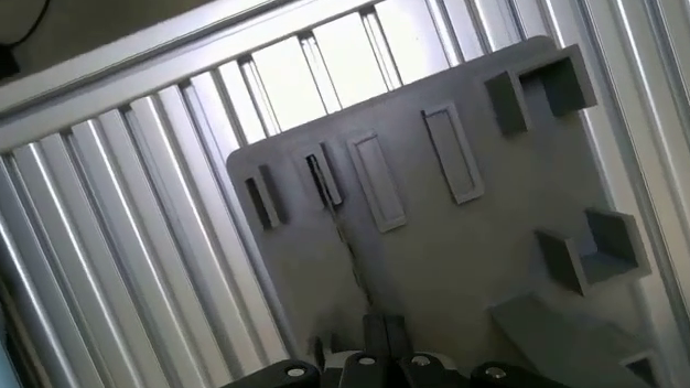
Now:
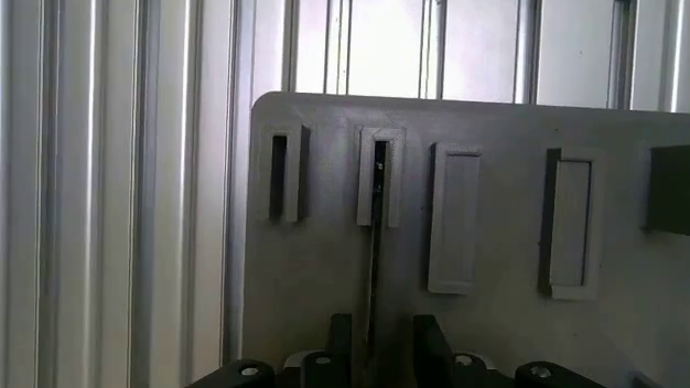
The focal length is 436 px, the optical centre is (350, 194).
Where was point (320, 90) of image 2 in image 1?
[263, 136]
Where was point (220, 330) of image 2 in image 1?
[268, 311]
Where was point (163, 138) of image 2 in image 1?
[179, 208]
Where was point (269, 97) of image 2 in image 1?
[232, 156]
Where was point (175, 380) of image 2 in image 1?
[254, 354]
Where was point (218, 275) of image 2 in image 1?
[251, 278]
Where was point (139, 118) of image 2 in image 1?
[158, 202]
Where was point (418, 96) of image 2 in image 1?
[326, 112]
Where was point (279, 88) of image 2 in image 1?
[237, 147]
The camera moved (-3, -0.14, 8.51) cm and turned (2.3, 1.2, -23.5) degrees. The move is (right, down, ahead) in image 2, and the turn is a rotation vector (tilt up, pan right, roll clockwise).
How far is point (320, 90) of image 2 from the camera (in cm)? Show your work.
In image 1: (263, 136)
Lens distortion: small
Corrected for the turn = (263, 136) rotated by (-2.3, -1.2, 23.5) degrees = (281, 121)
Parallax in x = 281 - 320 = -39 px
Pixels from centre = 281 - 350 = -69 px
Depth = (focal length * move right - pixels from centre * move ahead) / parallax = (436 * (-3) - (-69) * 8.51) / (-39) = (-1308 - (-587.19)) / (-39) = -720.81 / (-39) = 18.5 cm
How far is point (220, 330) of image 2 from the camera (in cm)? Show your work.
In image 1: (268, 311)
Lens distortion: small
Corrected for the turn = (268, 311) rotated by (-2.3, -1.2, 23.5) degrees = (214, 285)
Parallax in y = 285 - 330 = -45 px
Pixels from centre = 285 - 194 = 91 px
Depth = (focal length * move down - pixels from centre * move ahead) / parallax = (436 * (-0.14) - 91 * 8.51) / (-45) = (-61.04 - 774.41) / (-45) = -835.45 / (-45) = 18.6 cm
